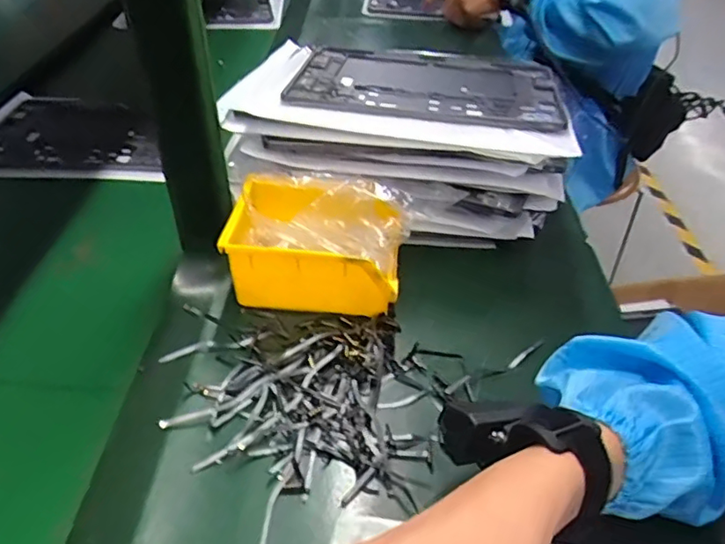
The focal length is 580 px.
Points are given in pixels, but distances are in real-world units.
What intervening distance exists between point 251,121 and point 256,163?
3.7cm

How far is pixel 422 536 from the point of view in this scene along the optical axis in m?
0.252

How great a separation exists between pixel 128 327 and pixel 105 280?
0.179ft

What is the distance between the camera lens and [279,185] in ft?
1.630

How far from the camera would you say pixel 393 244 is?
0.505 metres

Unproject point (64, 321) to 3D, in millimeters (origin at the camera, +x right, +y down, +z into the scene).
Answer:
(-257, 43, 505)

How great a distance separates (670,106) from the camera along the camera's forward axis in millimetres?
1106

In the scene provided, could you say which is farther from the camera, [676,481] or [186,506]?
[186,506]

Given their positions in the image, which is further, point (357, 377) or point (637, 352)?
point (357, 377)

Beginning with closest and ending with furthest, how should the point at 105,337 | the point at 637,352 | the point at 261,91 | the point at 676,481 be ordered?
the point at 676,481 < the point at 637,352 < the point at 105,337 < the point at 261,91

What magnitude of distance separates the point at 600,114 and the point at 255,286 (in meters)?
0.816

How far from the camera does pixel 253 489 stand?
1.224 ft

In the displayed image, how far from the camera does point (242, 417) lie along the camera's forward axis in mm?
412

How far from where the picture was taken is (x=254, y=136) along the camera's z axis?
0.522m

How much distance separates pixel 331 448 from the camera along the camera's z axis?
39.3 cm

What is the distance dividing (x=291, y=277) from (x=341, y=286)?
40 mm

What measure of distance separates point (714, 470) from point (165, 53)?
16.88 inches

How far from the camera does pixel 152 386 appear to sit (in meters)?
0.426

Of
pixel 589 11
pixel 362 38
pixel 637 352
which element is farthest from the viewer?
pixel 362 38

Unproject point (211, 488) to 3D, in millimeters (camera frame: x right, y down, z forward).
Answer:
(-96, 138, 373)

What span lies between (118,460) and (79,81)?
1.957ft

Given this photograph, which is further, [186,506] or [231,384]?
[231,384]

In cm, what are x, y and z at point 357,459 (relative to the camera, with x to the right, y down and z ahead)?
(-0.3, 12.5, 39.0)
